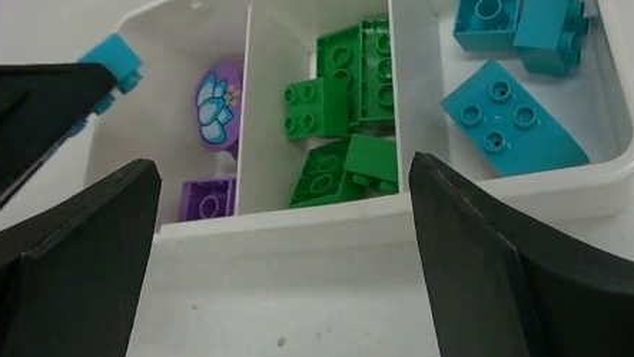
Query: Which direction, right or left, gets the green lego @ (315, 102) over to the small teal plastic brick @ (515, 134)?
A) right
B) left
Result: A
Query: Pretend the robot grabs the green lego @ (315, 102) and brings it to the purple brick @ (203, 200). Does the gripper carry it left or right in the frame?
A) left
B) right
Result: A
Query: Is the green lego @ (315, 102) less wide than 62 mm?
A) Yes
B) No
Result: A
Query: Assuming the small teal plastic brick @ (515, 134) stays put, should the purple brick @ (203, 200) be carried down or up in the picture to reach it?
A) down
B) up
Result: B
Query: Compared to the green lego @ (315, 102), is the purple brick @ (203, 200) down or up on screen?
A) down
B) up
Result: A
